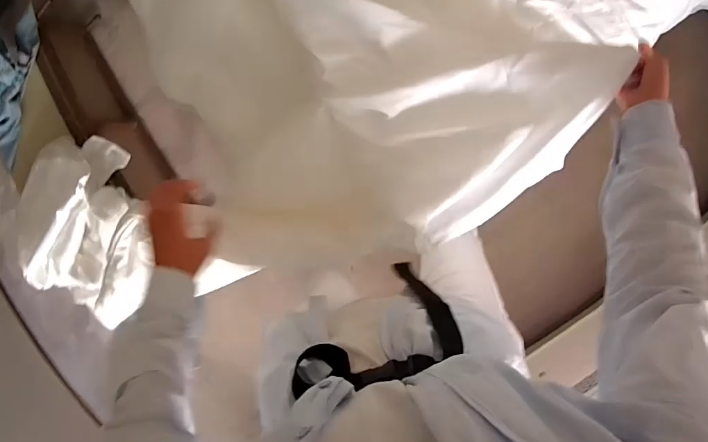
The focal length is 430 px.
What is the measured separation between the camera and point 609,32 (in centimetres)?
61.6

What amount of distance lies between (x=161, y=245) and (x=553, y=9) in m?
0.71

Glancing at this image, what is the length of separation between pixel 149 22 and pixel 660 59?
86.2cm

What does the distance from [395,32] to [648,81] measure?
0.32m

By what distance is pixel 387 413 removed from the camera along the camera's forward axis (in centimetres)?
28.6

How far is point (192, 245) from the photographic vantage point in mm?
487

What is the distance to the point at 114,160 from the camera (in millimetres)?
1030

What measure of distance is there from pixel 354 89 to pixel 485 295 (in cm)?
37.3

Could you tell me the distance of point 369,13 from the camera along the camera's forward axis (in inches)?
18.23

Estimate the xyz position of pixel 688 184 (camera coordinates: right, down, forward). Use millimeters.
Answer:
(335, -37, 329)

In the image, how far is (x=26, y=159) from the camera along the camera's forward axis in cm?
100.2

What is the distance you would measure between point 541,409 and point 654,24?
31.61 inches

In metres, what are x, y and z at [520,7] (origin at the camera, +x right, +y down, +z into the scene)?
(0.276, -0.360, 0.610)

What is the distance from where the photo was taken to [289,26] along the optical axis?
1.731 ft

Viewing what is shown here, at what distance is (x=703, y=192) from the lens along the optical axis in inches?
45.46

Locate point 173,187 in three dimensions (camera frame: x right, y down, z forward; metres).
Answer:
(-0.243, -0.044, 0.534)

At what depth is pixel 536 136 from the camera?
1.533 ft
